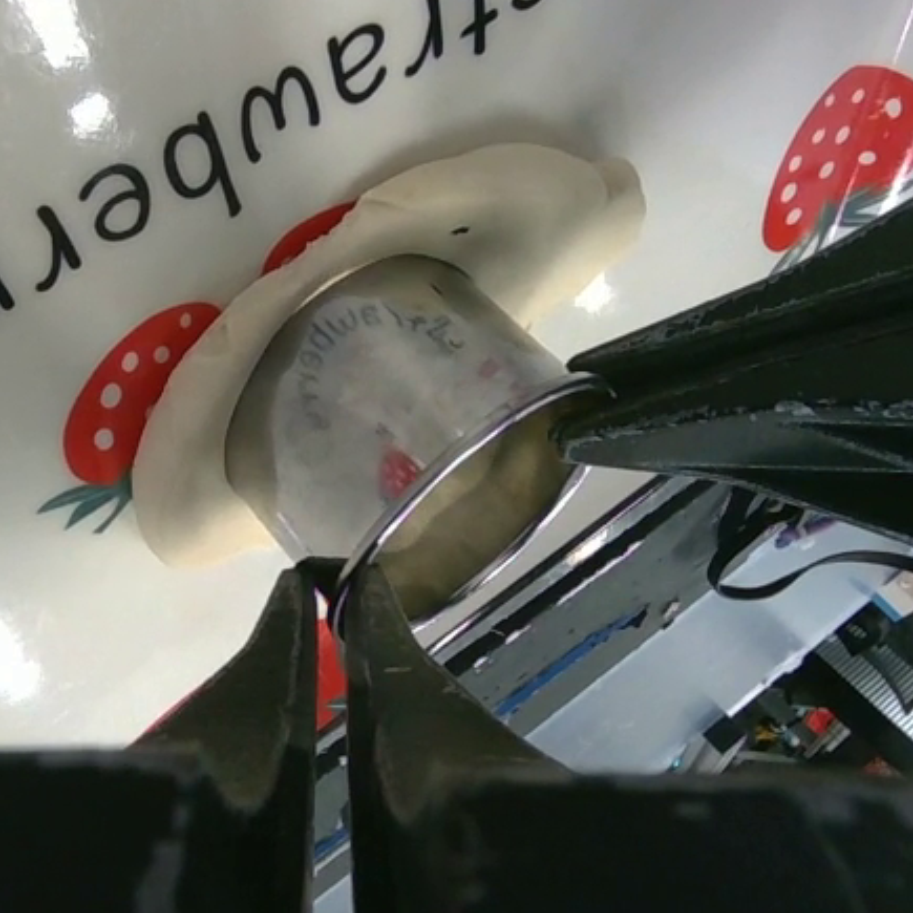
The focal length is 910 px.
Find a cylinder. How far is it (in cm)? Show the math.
Location: (395, 469)
Endpoints: (304, 558), (503, 313)
Span in the image = √((503 - 304)² + (558 - 313)²) = 316 px
Real span ≈ 4.9 cm
Depth = focal length · real span / span in the image = 910 · 4.9 / 316 = 14.1 cm
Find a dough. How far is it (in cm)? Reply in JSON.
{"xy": [544, 210], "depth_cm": 15.0}
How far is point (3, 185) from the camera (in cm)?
10.4
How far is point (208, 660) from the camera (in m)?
0.204
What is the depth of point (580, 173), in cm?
15.3
